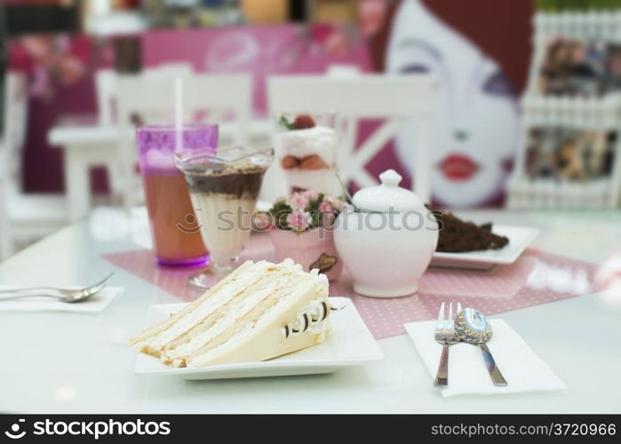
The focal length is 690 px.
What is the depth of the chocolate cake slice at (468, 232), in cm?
112.7
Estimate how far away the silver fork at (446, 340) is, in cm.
79.1
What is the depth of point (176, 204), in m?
1.14
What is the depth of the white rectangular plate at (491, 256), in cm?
111.6
